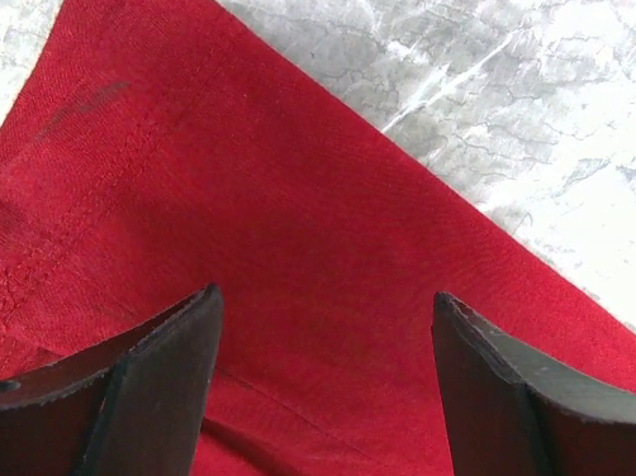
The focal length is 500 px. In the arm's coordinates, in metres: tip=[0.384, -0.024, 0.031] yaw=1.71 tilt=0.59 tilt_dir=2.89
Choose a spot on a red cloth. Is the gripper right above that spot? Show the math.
Red cloth: at (165, 160)
Going straight down, the gripper lands at: (317, 282)
Error right in the picture ≈ -0.043 m
Error up in the picture ≈ 0.041 m
Picture right, in the arm's axes = (cos(yaw), sin(yaw)) = (cos(1.71), sin(1.71)) = (-0.139, 0.990)
Picture up, in the arm's axes = (-sin(yaw), cos(yaw)) = (-0.990, -0.139)
Move = error right * picture right + error up * picture up = -0.043 * (-0.139, 0.990) + 0.041 * (-0.990, -0.139) = (-0.035, -0.048) m
Goal = tip + move = (0.384, -0.024) + (-0.035, -0.048) = (0.349, -0.072) m
Length of the move = sqrt((-0.035)^2 + (-0.048)^2) = 0.059 m
Lined up (within 0.02 m)? 0.059 >= 0.02, so no
